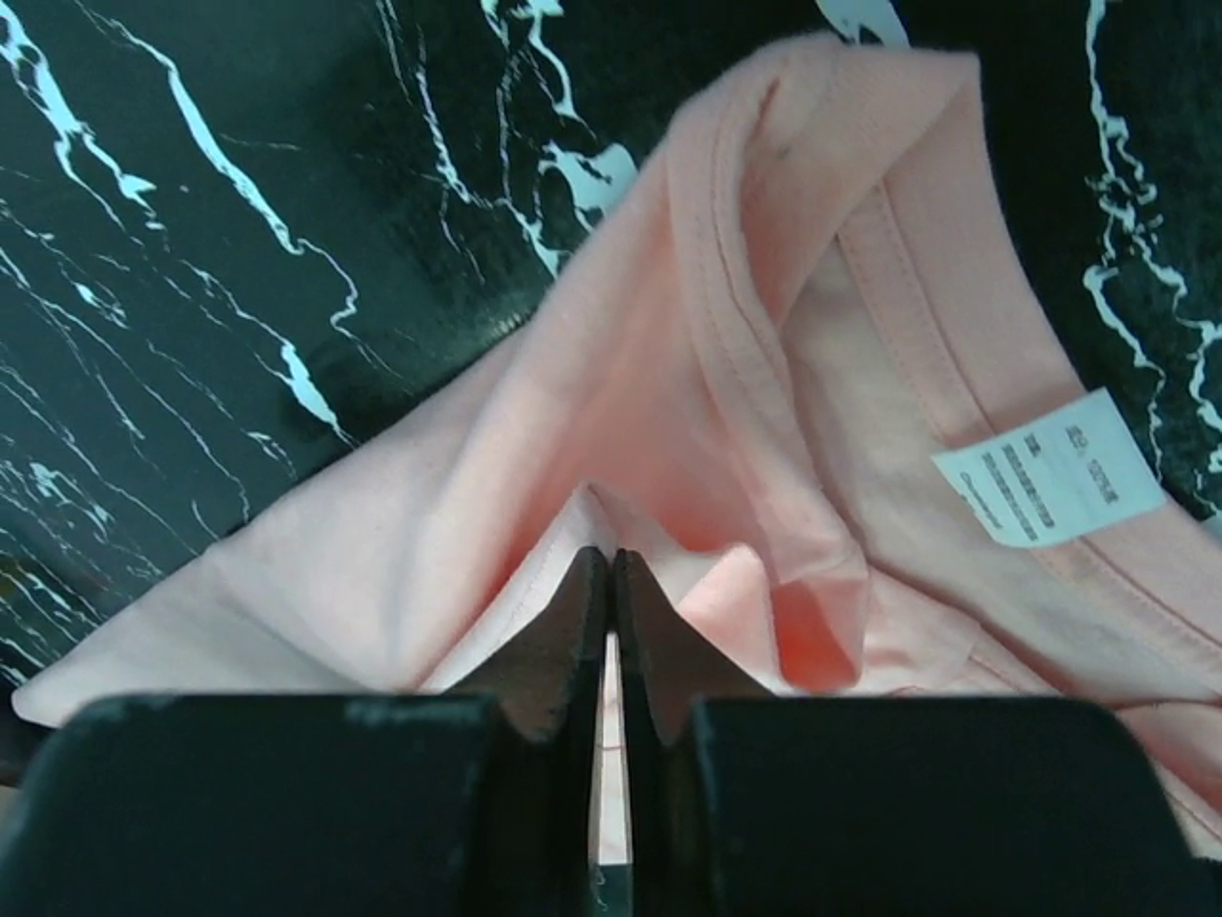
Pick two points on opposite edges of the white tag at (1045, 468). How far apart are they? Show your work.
Actual span: about 2.4 cm
Edge pixels: (1028, 425), (1073, 538)
Span in the image = sqrt((1073 - 1028)^2 + (538 - 425)^2) = 122 px
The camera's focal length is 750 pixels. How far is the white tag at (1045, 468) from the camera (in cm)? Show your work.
Distance from the camera = focal length * actual span / span in the image = 750 * 2.4 / 122 = 14.8 cm
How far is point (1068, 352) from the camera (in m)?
0.14
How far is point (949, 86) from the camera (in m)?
0.12
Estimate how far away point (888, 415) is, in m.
0.16
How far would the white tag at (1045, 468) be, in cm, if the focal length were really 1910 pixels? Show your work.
Distance from the camera = focal length * actual span / span in the image = 1910 * 2.4 / 122 = 37.6 cm
